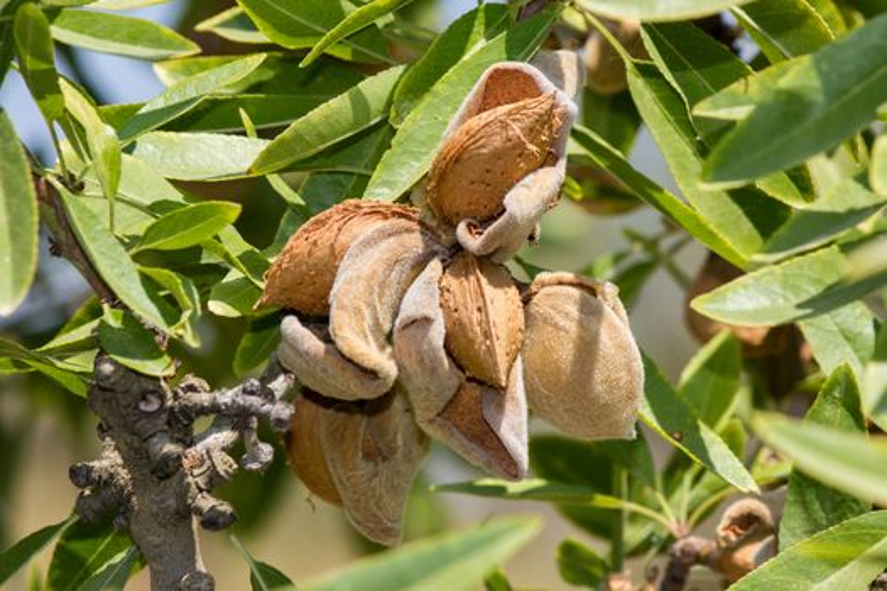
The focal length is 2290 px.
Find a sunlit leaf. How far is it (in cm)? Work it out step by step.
Location: (808, 490)
Opposite edges: (805, 539), (848, 367)
Size in the image = sqrt((848 - 805)^2 + (539 - 367)^2) = 177 px
Actual size: about 4.1 cm
Distance = focal length * actual size / size in the image = 2290 * 4.1 / 177 = 53.0 cm
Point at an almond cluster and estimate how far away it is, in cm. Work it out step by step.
Location: (448, 313)
Opposite edges: (350, 519), (573, 59)
Size in the image = sqrt((573 - 350)^2 + (519 - 59)^2) = 511 px
Actual size: about 10.8 cm
Distance = focal length * actual size / size in the image = 2290 * 10.8 / 511 = 48.4 cm
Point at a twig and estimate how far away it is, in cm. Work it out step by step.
Location: (68, 237)
Opposite edges: (34, 176), (105, 301)
Size in the image = sqrt((105 - 34)^2 + (301 - 176)^2) = 144 px
Actual size: about 3.0 cm
Distance = focal length * actual size / size in the image = 2290 * 3.0 / 144 = 47.7 cm
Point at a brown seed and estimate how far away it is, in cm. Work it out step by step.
Location: (582, 358)
Opposite edges: (556, 274), (604, 438)
Size in the image = sqrt((604 - 556)^2 + (438 - 274)^2) = 171 px
Actual size: about 3.6 cm
Distance = focal length * actual size / size in the image = 2290 * 3.6 / 171 = 48.2 cm
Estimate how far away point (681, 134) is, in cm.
52.4
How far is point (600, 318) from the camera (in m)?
0.486
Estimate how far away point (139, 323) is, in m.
0.481
